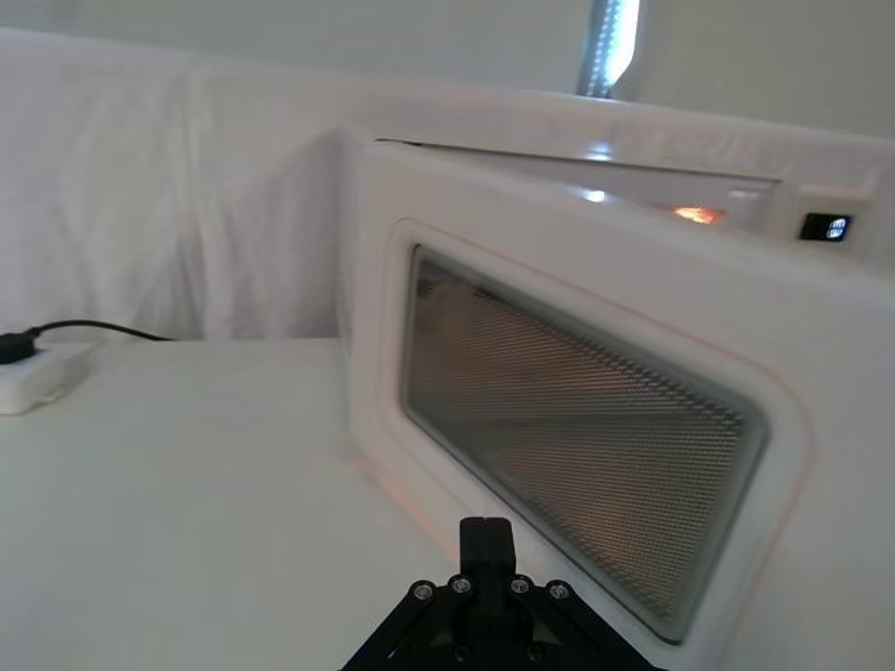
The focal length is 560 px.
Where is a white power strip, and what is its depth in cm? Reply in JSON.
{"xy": [35, 380], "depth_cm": 46.8}
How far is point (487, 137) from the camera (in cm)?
69.7
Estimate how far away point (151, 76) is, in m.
0.571
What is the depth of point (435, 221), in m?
0.323
